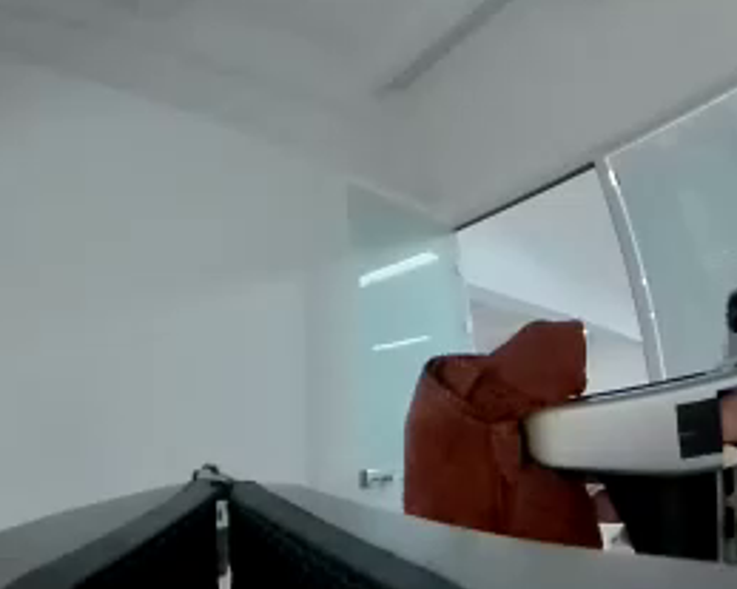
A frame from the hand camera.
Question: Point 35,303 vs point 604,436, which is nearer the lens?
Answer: point 604,436

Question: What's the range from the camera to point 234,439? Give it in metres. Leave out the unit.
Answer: 1.41

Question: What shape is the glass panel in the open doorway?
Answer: Roughly rectangular

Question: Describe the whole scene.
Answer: The view looks up across a grey surface into a room with plain white walls and glass panels. A reddish-brown garment hangs beside a pale, curved object on the right. Dark parts of the gripper show at the bottom edge.

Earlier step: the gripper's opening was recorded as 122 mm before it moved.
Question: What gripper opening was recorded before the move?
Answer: 122 mm

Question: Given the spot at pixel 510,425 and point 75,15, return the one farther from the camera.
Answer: point 75,15

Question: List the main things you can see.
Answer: Reddish-brown garment, pale curved object, glass panels, door handle, white walls, dark gripper parts

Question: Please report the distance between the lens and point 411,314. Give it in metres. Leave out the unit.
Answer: 2.15

